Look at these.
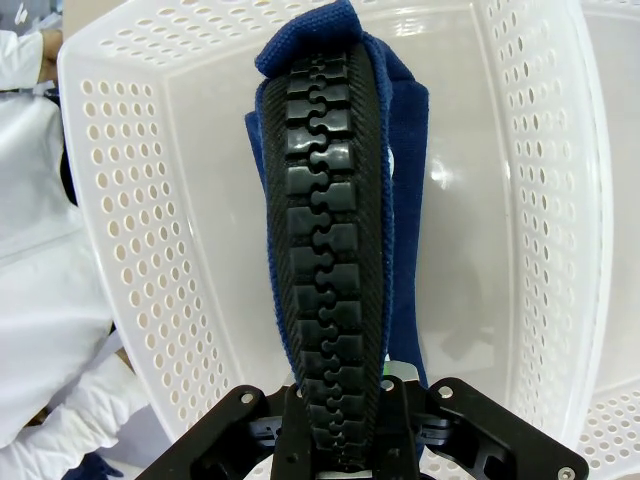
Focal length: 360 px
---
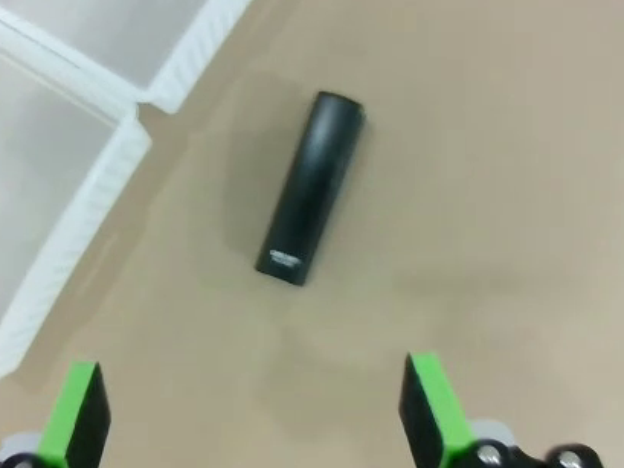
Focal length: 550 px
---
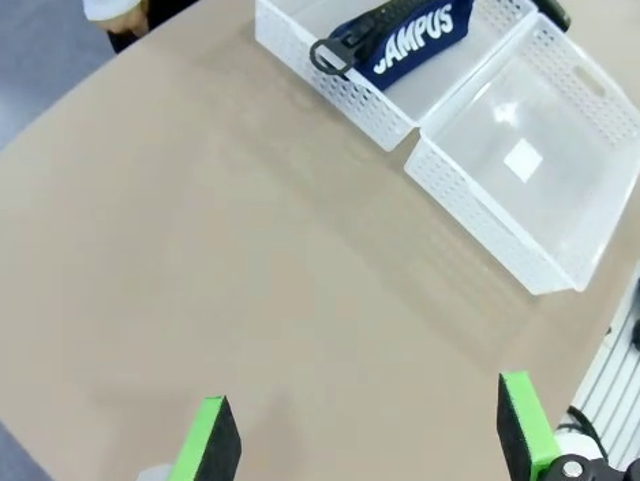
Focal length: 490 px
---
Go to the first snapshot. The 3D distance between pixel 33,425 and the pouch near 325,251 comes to 43.3 cm.
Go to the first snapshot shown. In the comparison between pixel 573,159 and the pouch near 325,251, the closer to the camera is the pouch near 325,251.
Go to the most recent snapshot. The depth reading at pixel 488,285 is 48.0 cm.
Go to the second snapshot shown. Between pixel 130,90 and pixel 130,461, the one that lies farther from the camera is pixel 130,461.
